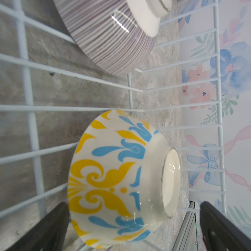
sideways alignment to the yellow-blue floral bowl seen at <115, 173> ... left 0.012 m
